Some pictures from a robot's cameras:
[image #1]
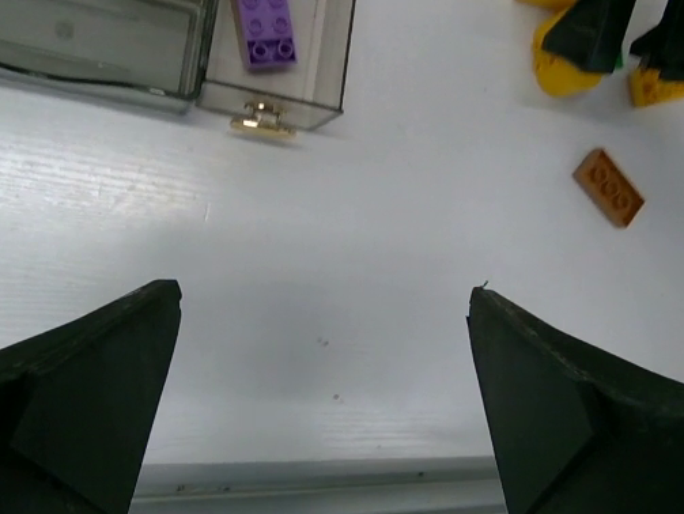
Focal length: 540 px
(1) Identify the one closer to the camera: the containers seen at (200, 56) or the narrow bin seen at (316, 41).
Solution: The containers
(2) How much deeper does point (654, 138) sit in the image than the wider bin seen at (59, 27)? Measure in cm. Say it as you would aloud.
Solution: Fifteen centimetres
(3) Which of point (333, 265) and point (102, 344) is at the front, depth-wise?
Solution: Point (102, 344)
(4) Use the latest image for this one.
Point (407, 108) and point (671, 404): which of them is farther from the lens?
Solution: Point (407, 108)
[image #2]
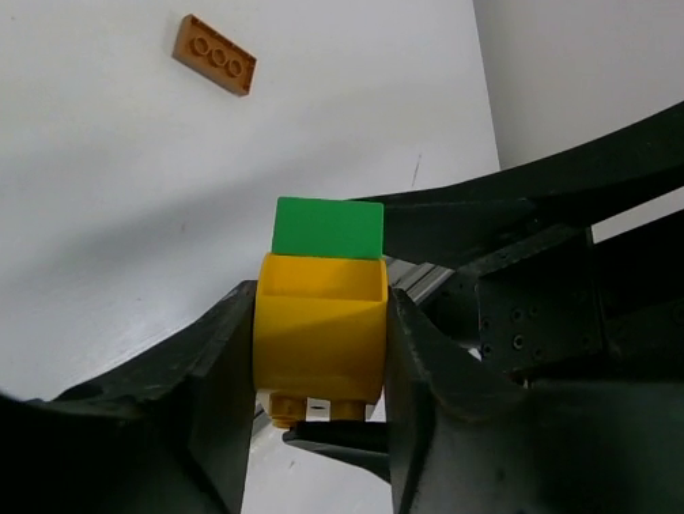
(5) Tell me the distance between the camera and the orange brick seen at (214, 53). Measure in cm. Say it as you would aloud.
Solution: Thirty-eight centimetres
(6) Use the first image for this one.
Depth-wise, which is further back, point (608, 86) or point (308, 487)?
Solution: Point (608, 86)
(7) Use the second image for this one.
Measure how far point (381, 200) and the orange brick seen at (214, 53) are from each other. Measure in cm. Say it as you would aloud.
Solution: Twenty-seven centimetres
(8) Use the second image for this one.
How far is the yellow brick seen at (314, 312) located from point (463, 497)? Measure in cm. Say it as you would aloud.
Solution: Eight centimetres
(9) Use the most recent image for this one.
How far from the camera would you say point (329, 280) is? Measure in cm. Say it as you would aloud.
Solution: Fourteen centimetres
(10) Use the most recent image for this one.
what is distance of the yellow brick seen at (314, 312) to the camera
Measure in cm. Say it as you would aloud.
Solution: Thirteen centimetres
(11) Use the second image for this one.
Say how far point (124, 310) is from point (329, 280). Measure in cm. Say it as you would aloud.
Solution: Twenty-five centimetres
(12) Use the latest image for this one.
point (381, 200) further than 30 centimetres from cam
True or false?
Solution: False
